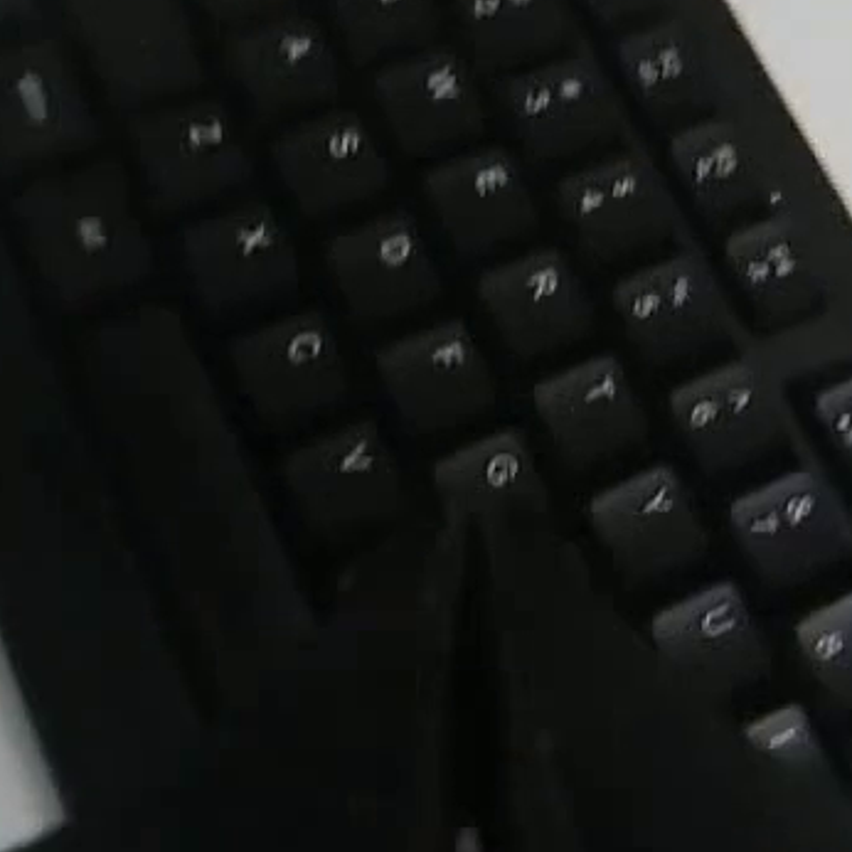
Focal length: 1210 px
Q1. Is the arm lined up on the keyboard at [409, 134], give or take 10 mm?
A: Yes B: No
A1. B

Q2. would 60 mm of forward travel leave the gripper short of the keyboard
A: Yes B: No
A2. A

